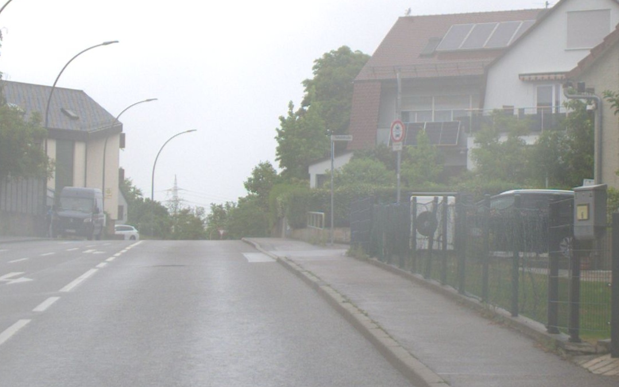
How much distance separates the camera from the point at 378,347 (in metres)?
17.2

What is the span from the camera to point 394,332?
17.9 m

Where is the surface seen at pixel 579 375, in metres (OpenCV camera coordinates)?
(1.90, 1.28, 14.00)

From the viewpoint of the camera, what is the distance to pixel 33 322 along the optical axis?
67.0 feet

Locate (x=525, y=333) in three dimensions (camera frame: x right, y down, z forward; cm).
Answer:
(189, 122, 1729)

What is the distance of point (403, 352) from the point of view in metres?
16.0

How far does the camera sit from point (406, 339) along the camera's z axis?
1705 centimetres

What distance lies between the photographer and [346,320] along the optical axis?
20423mm

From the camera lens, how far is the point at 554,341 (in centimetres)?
1643

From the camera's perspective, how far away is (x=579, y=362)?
1502 cm

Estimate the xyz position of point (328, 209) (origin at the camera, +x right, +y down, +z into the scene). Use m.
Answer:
(0.64, 0.54, 69.04)

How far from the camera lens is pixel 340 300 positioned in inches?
953
